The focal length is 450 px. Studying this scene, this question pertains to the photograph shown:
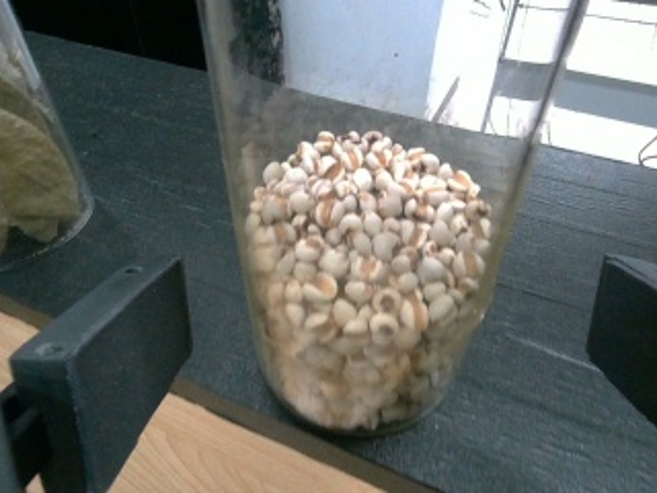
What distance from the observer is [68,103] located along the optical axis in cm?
27.3

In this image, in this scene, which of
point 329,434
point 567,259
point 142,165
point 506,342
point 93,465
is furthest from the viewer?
point 142,165

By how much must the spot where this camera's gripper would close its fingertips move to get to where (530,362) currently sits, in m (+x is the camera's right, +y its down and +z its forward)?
(0.051, 0.031, 0.028)

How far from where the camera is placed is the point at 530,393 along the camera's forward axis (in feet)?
0.431

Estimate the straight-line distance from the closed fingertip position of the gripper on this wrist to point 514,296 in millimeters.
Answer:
74

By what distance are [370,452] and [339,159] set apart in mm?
82

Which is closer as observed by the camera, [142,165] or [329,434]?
[329,434]

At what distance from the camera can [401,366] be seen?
102 mm

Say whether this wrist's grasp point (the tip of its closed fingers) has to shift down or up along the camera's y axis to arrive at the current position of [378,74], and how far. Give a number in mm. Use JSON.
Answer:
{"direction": "up", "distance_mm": 34}

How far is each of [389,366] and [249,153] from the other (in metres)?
0.056

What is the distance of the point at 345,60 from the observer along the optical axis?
2.79 inches

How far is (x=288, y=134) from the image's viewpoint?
8.2cm

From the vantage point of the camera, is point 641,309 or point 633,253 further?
point 633,253

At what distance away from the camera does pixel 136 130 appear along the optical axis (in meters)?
0.250

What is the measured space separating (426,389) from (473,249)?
1.69 inches

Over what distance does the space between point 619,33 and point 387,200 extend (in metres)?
2.549

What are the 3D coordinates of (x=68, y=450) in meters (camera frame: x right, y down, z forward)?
(-0.036, 0.028, 0.063)

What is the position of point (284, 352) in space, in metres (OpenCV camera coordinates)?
(-0.011, 0.026, 0.110)

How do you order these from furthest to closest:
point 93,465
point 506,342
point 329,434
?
point 506,342, point 329,434, point 93,465

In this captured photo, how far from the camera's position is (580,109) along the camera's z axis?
1571 mm

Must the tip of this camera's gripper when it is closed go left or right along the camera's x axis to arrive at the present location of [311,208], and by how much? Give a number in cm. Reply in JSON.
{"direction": "left", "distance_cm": 1.7}

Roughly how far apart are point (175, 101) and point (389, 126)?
0.235 metres

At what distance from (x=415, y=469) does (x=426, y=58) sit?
100 mm

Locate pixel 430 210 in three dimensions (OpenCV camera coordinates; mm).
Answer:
(20, -7, 85)

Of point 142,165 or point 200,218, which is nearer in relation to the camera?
point 200,218

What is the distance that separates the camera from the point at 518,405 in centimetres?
12.9

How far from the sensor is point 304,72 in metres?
0.074
